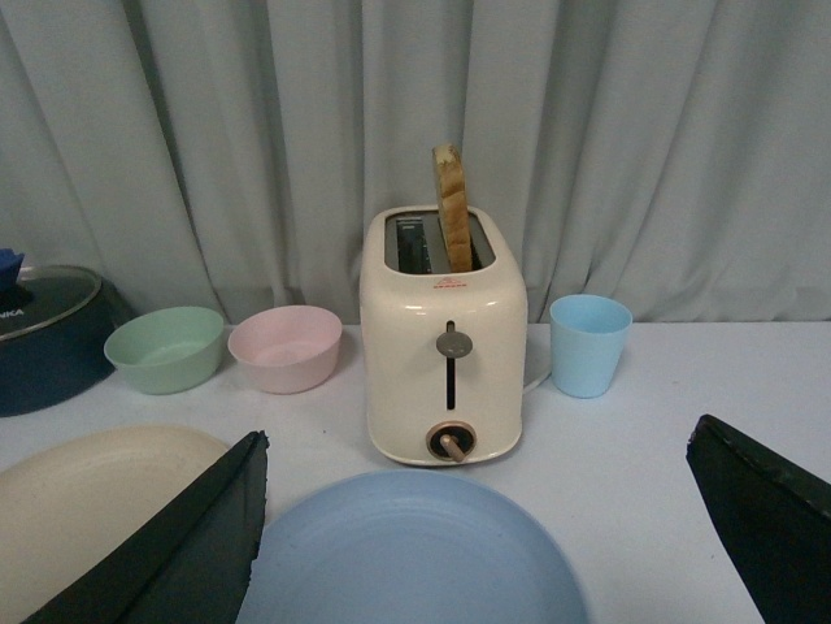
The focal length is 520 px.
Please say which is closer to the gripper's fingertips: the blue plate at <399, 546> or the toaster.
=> toaster
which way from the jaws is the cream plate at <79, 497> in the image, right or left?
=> left
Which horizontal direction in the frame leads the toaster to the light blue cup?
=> right
